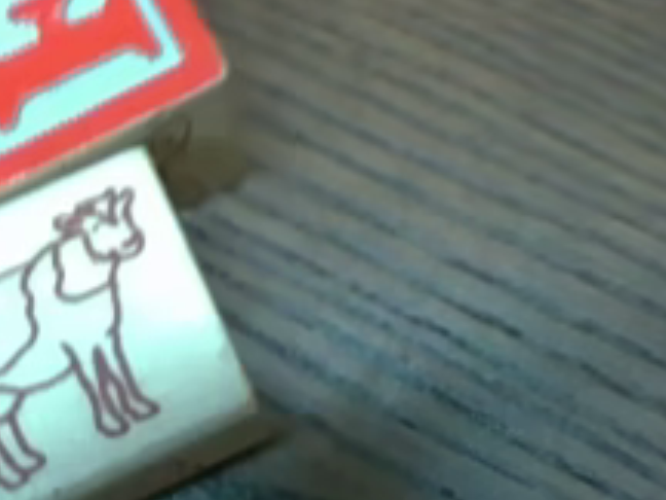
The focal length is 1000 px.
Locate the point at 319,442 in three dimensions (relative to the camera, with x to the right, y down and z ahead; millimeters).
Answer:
(-2, 23, 122)

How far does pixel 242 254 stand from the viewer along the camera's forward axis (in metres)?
0.128

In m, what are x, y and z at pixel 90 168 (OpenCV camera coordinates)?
(-0.024, -0.008, 0.099)

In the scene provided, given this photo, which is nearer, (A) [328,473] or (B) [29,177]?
(B) [29,177]

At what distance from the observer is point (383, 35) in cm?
13.7

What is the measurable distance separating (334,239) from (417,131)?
19 millimetres

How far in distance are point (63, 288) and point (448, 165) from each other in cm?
5.7

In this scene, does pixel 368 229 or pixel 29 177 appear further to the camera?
pixel 368 229

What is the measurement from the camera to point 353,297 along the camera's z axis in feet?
0.417

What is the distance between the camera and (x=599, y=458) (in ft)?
0.401

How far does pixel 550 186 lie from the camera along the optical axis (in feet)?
0.432

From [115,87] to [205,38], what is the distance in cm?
1.1

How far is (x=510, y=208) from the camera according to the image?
0.429 ft

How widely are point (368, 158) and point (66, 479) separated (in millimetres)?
60

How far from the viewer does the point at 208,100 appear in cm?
10.5

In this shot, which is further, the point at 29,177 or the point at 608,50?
the point at 608,50

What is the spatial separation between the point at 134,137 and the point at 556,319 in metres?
0.058

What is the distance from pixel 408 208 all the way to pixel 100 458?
0.055 meters

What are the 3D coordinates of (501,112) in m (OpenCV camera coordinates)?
(0.022, -0.019, 0.135)

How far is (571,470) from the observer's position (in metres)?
0.122

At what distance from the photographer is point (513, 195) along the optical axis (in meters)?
0.131
